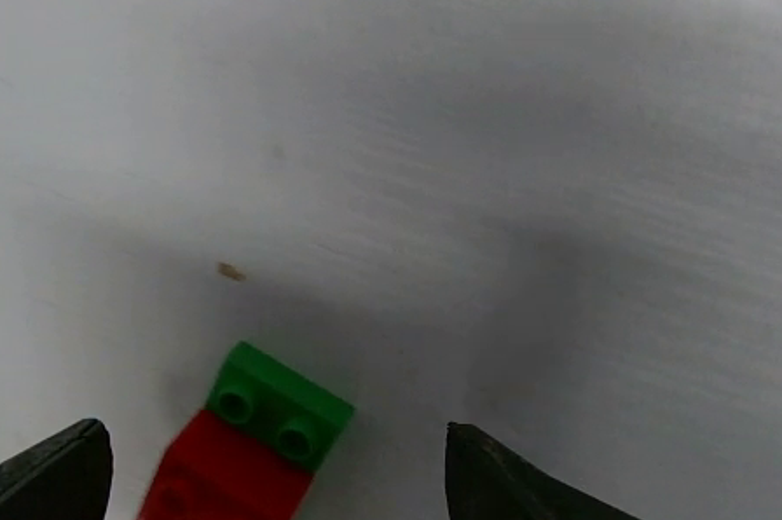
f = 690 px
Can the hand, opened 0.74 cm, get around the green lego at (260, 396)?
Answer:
no
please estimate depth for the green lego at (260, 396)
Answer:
15.4 cm
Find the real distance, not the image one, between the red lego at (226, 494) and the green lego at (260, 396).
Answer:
2.3 cm
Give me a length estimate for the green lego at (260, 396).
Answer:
3.0 cm
